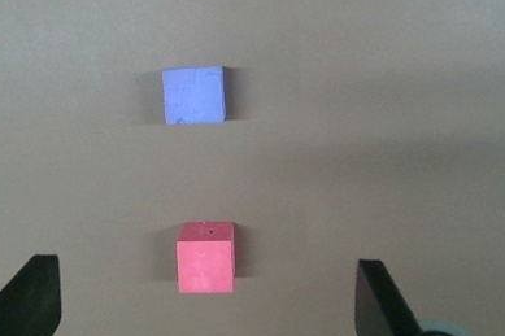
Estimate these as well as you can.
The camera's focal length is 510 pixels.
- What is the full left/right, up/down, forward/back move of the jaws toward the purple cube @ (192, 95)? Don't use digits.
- four centimetres to the left, three centimetres up, thirty-seven centimetres forward
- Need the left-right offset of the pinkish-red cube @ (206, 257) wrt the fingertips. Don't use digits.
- three centimetres to the left
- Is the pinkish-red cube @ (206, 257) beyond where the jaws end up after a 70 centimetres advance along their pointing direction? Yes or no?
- no
